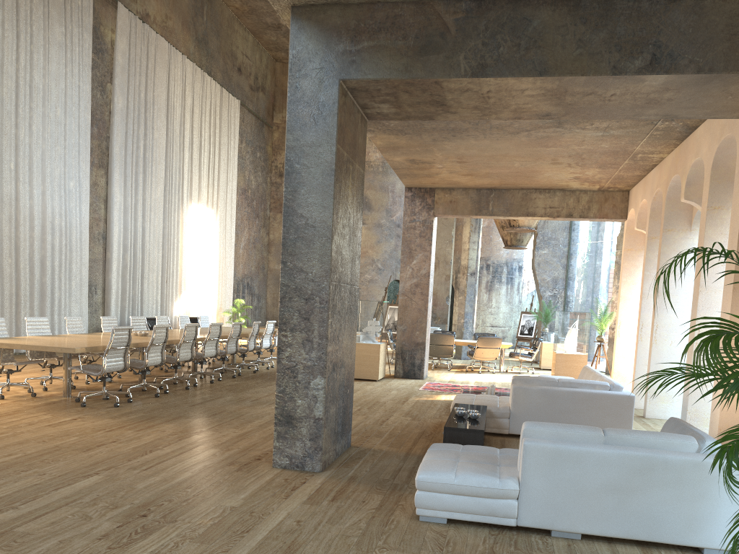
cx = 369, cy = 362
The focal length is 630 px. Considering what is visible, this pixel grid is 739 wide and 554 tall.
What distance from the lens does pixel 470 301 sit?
18.7m

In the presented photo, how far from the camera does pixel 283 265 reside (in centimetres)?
537

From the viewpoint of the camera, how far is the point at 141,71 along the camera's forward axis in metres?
17.0

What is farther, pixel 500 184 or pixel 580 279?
pixel 580 279

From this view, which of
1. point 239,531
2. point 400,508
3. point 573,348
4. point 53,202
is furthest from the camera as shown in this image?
point 573,348

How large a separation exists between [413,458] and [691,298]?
219 inches

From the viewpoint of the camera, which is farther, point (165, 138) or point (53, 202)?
point (165, 138)

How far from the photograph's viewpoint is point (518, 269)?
25.6 meters

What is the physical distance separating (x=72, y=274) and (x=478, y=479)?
13.4 meters

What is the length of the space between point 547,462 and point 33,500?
11.4ft

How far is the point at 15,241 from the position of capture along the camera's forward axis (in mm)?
13107

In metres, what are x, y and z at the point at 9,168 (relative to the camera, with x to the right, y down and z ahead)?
(-7.24, -3.91, 12.76)

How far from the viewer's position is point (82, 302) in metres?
15.3

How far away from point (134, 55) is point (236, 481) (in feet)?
50.8

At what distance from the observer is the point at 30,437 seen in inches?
242

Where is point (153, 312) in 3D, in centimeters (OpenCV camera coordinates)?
(-628, -145, 1842)

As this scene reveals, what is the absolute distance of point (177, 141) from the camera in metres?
19.1

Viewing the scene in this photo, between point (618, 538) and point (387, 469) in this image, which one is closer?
point (618, 538)

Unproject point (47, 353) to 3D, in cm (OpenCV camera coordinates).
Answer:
(-476, -13, 940)

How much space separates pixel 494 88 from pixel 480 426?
2949 mm

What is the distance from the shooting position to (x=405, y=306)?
42.4ft

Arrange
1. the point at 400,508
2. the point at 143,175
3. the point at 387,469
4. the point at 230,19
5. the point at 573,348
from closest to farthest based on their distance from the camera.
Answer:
the point at 400,508 → the point at 387,469 → the point at 143,175 → the point at 230,19 → the point at 573,348

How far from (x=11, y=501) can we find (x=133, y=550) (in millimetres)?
1296
